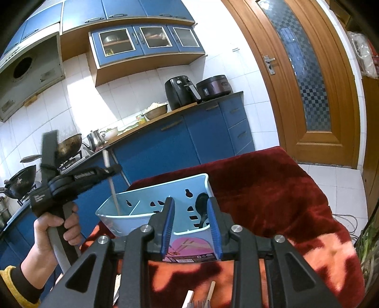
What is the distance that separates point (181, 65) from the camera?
1.390 meters

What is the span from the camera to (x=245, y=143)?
1.332 m

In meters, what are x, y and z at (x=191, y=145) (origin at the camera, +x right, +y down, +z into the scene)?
(0.010, -0.117, 0.922)

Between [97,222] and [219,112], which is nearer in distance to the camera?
[97,222]

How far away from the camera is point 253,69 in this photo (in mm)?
1014

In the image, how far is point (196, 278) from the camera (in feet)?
0.492

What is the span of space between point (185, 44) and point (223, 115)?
82.5cm

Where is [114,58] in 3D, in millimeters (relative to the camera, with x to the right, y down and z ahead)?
(-521, -731, 703)

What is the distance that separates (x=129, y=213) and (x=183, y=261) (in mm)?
136

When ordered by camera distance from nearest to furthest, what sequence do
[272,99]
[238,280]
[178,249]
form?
[238,280], [178,249], [272,99]

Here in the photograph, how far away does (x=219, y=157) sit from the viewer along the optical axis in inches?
43.26

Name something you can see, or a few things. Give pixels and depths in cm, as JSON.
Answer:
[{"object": "blue holder", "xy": [133, 219], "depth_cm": 15.5}]

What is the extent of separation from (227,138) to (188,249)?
1077 millimetres

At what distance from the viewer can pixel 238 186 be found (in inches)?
12.01

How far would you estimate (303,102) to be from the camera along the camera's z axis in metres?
0.848

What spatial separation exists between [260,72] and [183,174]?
118.2 cm

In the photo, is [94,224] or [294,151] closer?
[94,224]

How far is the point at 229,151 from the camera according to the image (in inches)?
46.15
